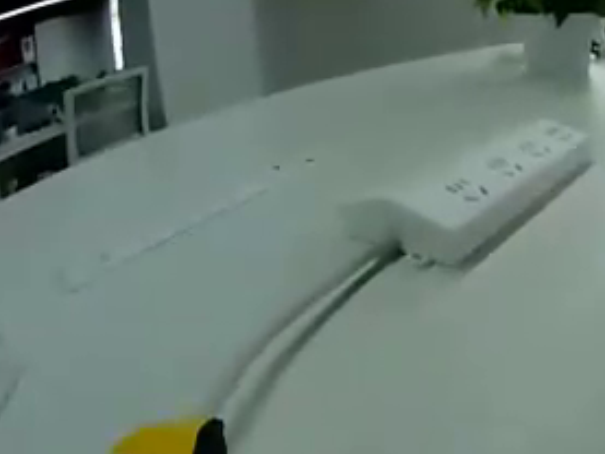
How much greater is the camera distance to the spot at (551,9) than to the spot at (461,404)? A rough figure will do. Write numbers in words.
fifty-one centimetres
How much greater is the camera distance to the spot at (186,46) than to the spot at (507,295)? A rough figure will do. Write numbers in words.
two hundred fifty-eight centimetres
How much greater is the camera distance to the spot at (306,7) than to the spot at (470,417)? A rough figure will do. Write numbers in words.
two hundred ninety-two centimetres
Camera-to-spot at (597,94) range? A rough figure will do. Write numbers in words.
fifty-five centimetres
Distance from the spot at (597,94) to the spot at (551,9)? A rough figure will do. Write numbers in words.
twenty-two centimetres
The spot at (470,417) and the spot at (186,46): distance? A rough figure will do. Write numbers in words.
three hundred two centimetres
